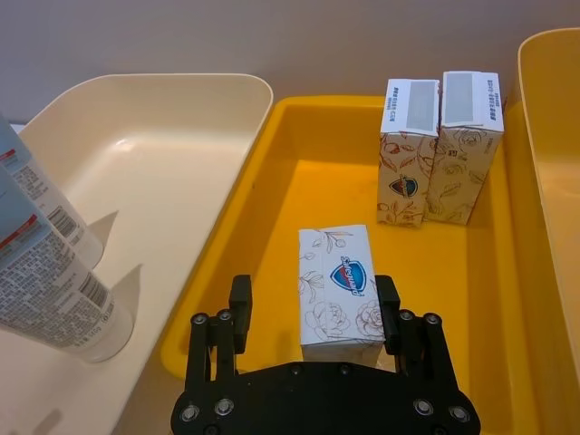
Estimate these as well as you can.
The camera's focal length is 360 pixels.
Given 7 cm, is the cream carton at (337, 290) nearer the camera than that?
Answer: nope
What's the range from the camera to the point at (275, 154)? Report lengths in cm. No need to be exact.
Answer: 30 cm
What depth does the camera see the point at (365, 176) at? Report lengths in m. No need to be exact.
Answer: 0.34 m
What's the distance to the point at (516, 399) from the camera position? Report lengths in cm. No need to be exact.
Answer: 15 cm
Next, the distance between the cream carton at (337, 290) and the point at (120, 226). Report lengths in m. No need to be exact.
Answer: 0.28 m
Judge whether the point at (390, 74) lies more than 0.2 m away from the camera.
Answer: yep
